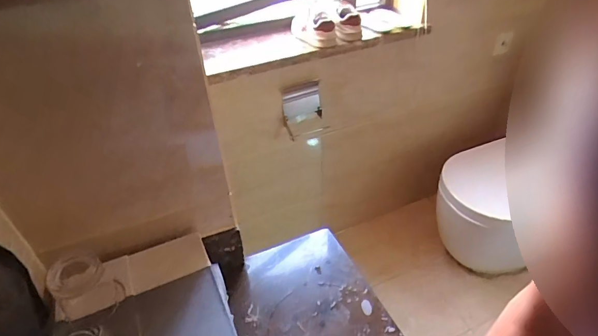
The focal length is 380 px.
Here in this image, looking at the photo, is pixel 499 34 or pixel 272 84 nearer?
pixel 272 84

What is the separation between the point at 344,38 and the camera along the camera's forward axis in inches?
40.89

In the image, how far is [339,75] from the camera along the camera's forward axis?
44.74 inches

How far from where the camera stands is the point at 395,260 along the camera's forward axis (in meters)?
1.667

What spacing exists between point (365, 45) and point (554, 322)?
2.871 feet

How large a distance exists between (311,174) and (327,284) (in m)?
0.657

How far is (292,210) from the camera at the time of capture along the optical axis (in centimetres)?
144.7

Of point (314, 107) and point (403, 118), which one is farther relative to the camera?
point (403, 118)

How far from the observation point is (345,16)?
101.4cm

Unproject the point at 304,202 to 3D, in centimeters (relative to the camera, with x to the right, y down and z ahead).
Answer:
(2.1, 13.0, 143.2)

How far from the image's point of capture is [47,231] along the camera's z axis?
2.018ft

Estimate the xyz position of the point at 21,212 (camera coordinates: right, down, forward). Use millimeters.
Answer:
(-427, 69, 587)

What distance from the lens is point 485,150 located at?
1.306m

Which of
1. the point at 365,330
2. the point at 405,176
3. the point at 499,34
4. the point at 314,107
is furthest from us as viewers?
the point at 405,176

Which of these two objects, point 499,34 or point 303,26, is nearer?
point 303,26

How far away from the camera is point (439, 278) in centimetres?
143.2

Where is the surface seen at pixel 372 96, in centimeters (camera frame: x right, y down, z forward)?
(23.9, -23.2, 123.4)

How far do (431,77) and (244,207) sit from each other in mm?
792

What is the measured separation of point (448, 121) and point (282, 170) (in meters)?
0.666

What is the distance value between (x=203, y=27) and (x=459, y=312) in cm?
124.2

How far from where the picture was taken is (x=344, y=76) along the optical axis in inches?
45.14

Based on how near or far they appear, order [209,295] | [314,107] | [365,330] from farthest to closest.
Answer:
[314,107] > [365,330] > [209,295]

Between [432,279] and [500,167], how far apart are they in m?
0.495
